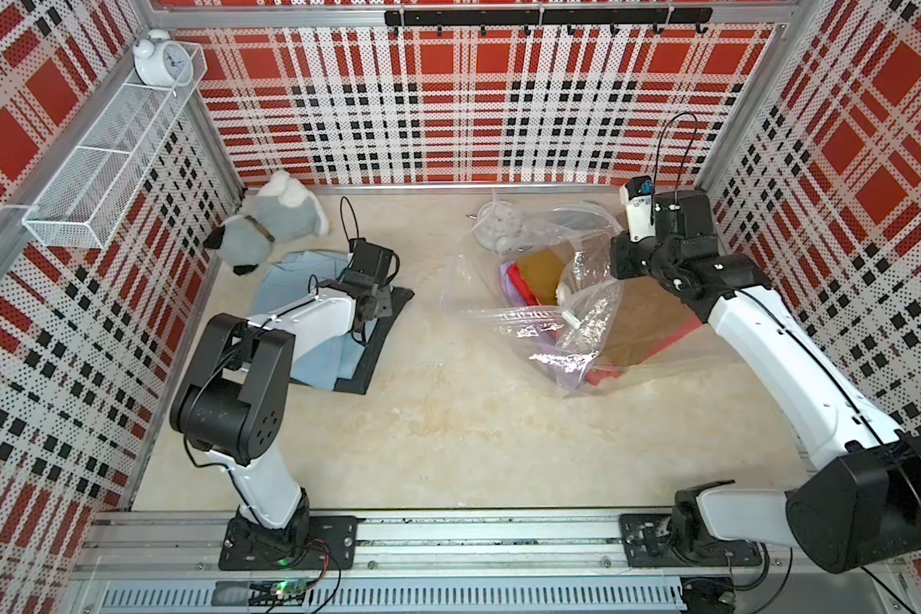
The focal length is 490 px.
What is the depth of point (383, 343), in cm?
96.7
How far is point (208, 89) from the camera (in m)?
1.06
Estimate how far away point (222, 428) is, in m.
0.48
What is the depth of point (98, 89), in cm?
79.6
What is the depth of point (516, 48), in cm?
100.2
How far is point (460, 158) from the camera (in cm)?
124.8
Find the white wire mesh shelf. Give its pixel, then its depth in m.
(85, 205), 0.698 m
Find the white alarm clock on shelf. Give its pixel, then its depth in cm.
(160, 61), 81.1 cm
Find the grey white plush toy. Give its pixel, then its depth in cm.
(285, 207), 107.8 cm
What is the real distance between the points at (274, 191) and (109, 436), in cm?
54.2
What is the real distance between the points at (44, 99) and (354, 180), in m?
0.68
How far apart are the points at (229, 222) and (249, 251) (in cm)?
7.4
